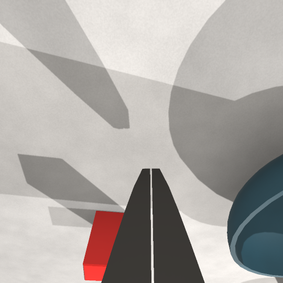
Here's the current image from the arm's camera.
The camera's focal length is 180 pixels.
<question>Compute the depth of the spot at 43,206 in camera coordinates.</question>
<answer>It's 15.2 centimeters away.</answer>
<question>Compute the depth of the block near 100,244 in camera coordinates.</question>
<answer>It's 13.2 centimeters away.</answer>
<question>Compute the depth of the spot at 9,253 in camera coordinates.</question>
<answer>It's 19.9 centimeters away.</answer>
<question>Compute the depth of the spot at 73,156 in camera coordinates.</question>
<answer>It's 12.1 centimeters away.</answer>
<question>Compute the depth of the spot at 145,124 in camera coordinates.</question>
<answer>It's 10.7 centimeters away.</answer>
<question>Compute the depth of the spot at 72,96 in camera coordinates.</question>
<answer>It's 9.8 centimeters away.</answer>
